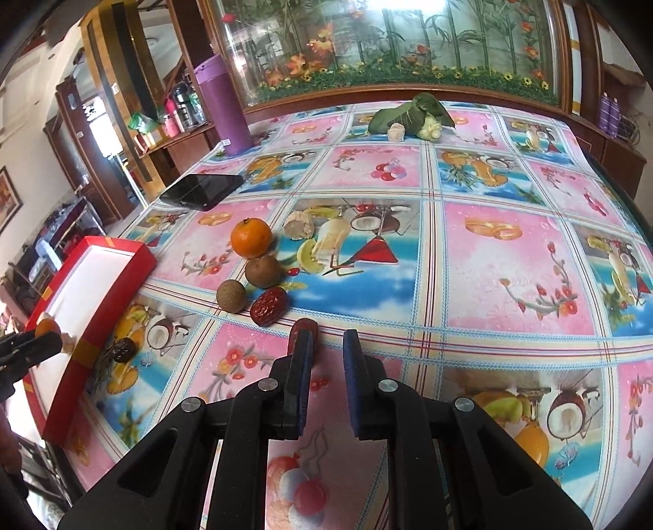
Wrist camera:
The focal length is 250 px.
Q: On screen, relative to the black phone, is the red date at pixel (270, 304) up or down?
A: Down.
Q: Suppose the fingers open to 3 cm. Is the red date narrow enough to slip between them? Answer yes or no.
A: Yes.
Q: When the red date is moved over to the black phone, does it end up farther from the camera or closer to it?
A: Farther.
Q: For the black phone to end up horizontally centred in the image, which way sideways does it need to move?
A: Right.
